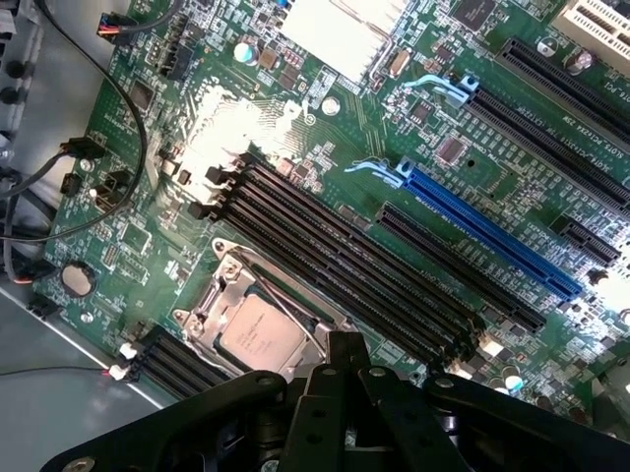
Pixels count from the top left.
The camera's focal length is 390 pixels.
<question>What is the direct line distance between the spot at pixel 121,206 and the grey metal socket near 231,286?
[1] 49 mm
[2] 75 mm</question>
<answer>[2] 75 mm</answer>
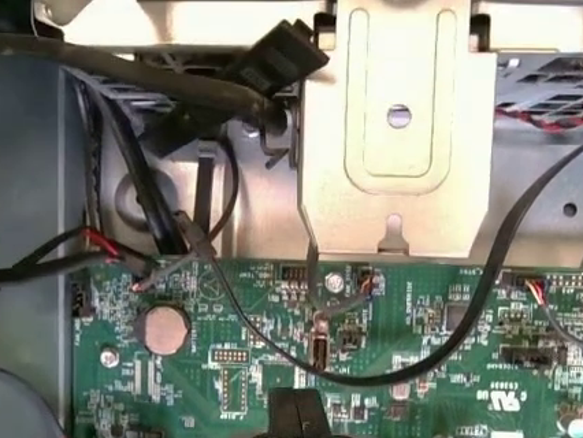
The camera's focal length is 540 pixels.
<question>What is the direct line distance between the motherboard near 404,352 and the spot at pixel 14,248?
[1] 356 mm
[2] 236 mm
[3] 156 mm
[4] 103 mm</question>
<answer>[3] 156 mm</answer>
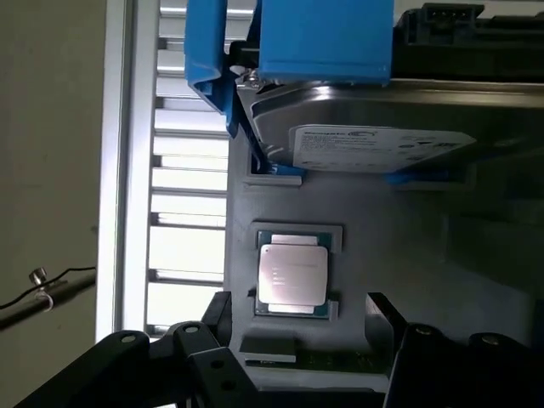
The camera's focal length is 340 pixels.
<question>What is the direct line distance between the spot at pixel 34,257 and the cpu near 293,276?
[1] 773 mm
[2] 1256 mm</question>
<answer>[2] 1256 mm</answer>
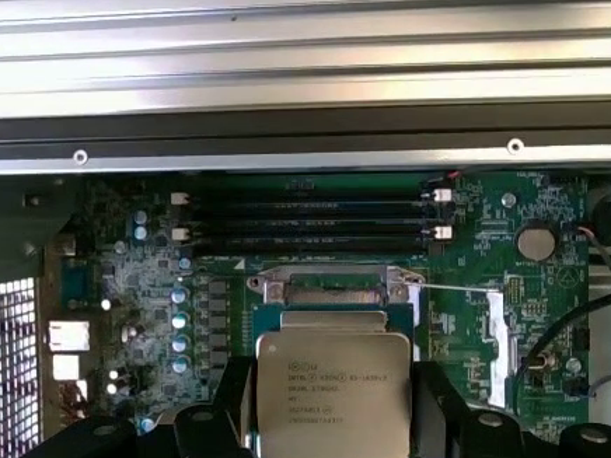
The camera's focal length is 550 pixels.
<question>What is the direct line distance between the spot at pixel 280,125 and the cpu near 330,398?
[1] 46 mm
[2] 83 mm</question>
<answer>[2] 83 mm</answer>
